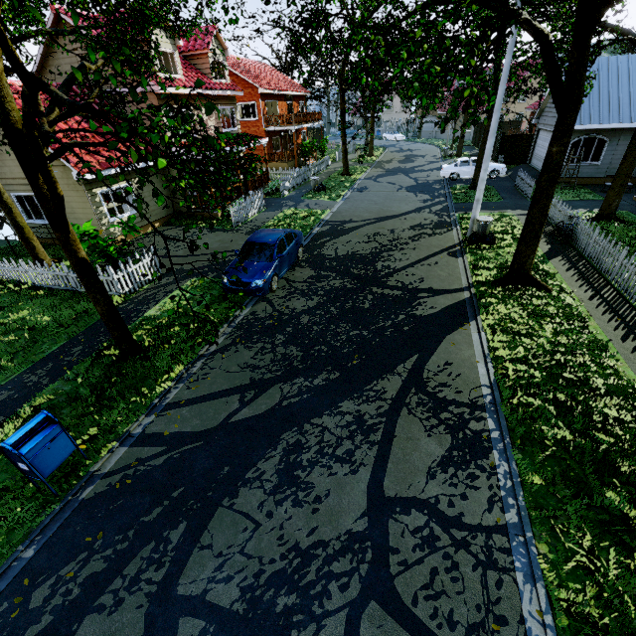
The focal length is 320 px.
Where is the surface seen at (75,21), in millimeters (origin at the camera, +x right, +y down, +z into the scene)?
(-1740, -2124, 2277)

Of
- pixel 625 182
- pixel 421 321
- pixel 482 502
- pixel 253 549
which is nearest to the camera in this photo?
pixel 253 549

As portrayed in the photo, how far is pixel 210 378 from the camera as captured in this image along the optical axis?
7598 millimetres

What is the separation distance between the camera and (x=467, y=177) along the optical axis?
953 inches

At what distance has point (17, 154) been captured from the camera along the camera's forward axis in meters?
5.42

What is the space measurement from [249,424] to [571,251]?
13359mm

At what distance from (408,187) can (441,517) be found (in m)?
23.3

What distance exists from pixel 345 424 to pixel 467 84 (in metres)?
7.06

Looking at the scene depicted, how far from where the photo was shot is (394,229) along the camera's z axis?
15.9 meters

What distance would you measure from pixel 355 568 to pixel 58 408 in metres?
6.90

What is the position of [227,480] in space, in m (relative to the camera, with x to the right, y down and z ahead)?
(-1.55, 2.78, 5.43)

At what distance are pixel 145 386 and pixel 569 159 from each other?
80.9 ft

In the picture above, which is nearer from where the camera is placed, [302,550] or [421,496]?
[302,550]

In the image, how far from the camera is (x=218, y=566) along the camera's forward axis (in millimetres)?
4398

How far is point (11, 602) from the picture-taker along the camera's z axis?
4.19 metres

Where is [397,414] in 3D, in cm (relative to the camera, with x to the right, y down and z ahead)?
(161, 195, 639)

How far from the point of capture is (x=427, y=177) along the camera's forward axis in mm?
26391

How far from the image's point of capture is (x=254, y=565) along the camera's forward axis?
4.38 metres

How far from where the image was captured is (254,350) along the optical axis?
8.39m

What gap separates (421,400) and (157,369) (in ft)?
20.5

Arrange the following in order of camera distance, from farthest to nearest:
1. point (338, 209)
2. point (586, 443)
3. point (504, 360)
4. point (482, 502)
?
point (338, 209), point (504, 360), point (586, 443), point (482, 502)

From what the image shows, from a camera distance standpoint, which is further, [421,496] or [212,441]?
[212,441]
